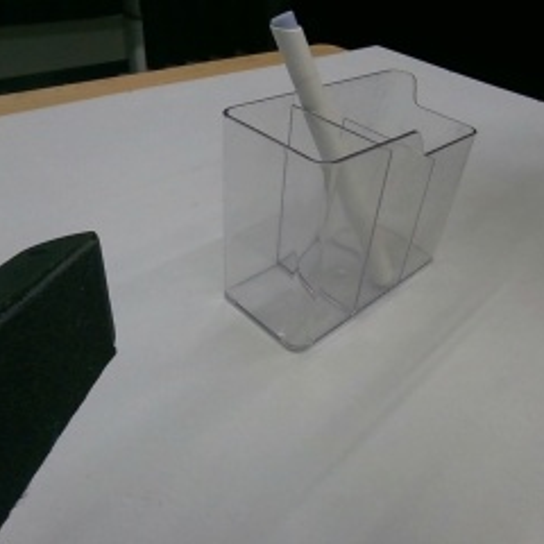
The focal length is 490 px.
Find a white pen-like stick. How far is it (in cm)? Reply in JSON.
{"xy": [284, 28], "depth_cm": 21.6}
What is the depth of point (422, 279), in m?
0.302
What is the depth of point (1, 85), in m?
1.608
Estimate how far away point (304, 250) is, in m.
0.209
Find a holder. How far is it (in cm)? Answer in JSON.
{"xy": [338, 207], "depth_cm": 19.9}
